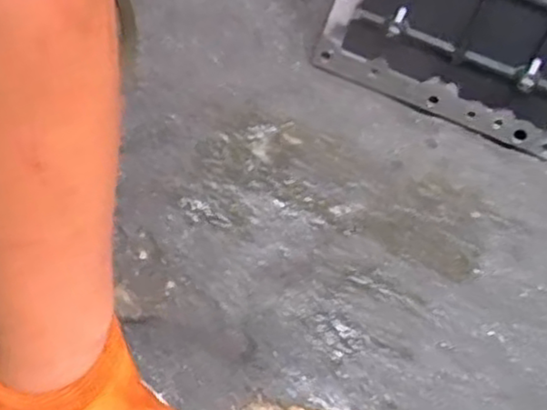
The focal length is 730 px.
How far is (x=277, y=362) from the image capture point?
0.521 m

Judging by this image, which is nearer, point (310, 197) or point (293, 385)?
point (293, 385)

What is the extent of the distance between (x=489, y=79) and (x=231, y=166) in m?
0.225

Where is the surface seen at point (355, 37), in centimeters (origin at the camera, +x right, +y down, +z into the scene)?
(7.0, -14.7, 64.3)

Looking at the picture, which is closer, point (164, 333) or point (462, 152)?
point (164, 333)

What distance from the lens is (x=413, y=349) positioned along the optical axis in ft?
1.761

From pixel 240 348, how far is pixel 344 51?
0.930 feet

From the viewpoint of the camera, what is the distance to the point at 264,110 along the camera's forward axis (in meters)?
0.627

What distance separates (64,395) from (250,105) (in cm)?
33.4

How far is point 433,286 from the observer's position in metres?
0.565

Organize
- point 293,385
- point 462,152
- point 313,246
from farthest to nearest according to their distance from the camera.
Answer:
1. point 462,152
2. point 313,246
3. point 293,385

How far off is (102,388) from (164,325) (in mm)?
144

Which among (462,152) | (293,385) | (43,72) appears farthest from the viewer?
(462,152)

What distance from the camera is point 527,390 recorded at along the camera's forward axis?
0.537 meters

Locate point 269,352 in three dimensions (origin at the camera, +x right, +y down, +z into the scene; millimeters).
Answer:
(-5, 104, 524)

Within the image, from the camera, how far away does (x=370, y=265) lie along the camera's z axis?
0.571 meters

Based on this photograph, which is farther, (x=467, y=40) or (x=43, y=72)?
(x=467, y=40)

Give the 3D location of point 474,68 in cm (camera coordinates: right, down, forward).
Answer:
(16.3, -11.3, 62.1)

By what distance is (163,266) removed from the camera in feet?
1.795

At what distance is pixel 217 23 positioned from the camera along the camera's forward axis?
0.646 metres

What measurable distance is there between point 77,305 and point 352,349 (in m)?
0.255

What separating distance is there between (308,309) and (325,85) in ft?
0.691

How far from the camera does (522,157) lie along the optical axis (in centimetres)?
64.6
